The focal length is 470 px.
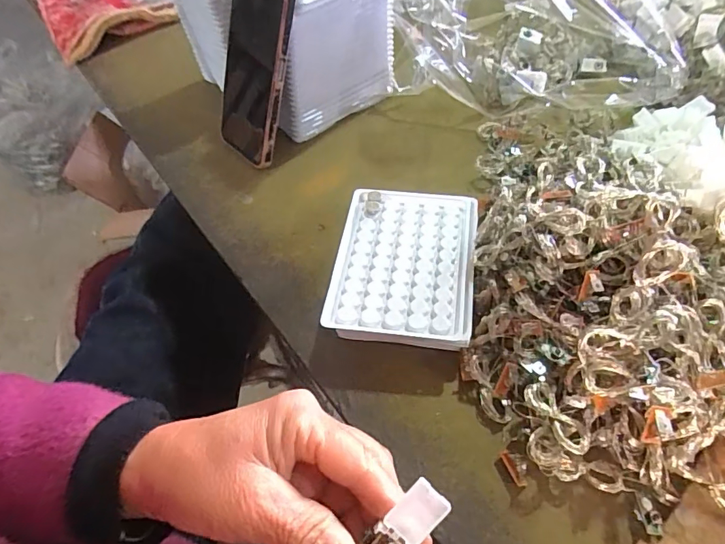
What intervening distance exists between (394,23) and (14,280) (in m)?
1.511

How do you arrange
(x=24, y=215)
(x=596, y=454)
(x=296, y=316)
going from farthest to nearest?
(x=24, y=215) → (x=296, y=316) → (x=596, y=454)

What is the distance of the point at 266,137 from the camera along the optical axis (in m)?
0.446

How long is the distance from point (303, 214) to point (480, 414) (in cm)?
23.2

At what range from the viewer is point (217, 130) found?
511 millimetres

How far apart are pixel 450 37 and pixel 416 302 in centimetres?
25.9

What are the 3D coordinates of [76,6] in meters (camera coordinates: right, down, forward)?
(-0.398, -0.373, 0.699)

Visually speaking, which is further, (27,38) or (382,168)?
(27,38)

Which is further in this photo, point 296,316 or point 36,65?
point 36,65

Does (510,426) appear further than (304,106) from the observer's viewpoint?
No

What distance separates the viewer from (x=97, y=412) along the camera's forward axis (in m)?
0.259

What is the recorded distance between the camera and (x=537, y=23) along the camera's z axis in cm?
51.1

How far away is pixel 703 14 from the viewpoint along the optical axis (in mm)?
405

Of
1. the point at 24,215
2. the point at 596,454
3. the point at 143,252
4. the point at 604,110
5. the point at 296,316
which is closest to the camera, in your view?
the point at 596,454

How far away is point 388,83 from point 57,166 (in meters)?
1.359

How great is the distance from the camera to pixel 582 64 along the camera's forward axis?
483 millimetres

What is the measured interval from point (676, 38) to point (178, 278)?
0.546 m

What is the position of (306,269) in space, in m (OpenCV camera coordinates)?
(-0.045, -0.002, 0.388)

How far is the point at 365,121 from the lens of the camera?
0.496 meters

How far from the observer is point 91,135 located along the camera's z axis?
1267 mm

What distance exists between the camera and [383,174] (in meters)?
0.451

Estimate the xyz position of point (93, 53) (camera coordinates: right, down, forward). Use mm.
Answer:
(-333, -273, 618)

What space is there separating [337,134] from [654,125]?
11.66 inches
